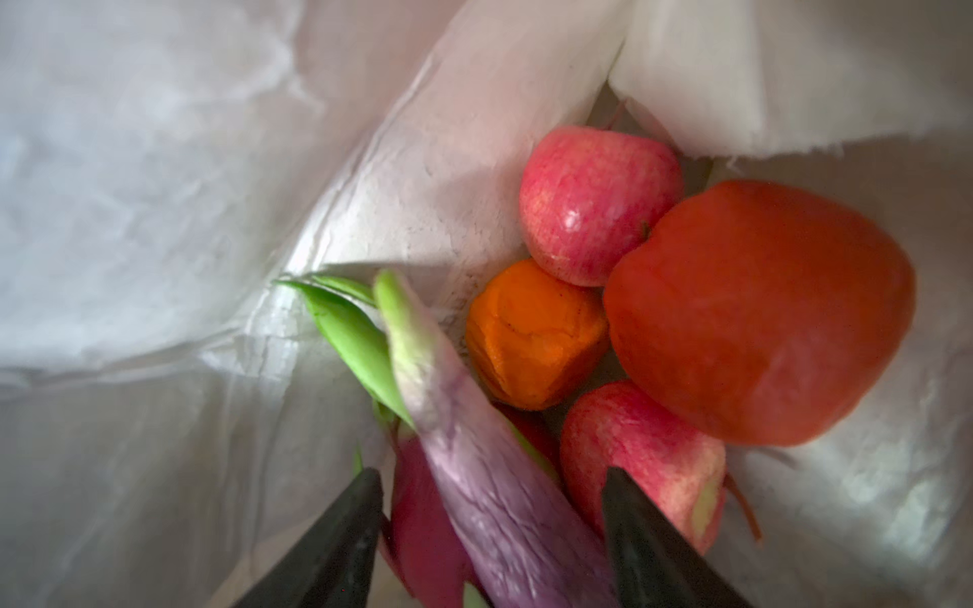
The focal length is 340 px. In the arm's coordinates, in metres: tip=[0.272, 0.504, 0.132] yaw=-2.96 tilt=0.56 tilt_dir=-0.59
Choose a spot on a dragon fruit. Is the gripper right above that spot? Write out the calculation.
Dragon fruit: at (426, 526)
Spot straight below the gripper: (487, 487)
Gap right in the image ≈ -0.029 m
Gap up in the image ≈ -0.028 m
Image right, in the arm's axes = (cos(yaw), sin(yaw)) = (cos(-2.96), sin(-2.96)) = (-0.984, -0.181)
Image up, in the arm's axes = (-sin(yaw), cos(yaw)) = (0.181, -0.984)
Move = gap right × image right + gap up × image up = -0.029 × (-0.984, -0.181) + (-0.028) × (0.181, -0.984) = (0.023, 0.033) m
Goal = tip + move = (0.272, 0.504) + (0.023, 0.033) = (0.295, 0.537) m
Length of the move = √(0.023² + 0.033²) = 0.040 m
Lined up (within 0.02 m)? 0.040 ≥ 0.02, so no
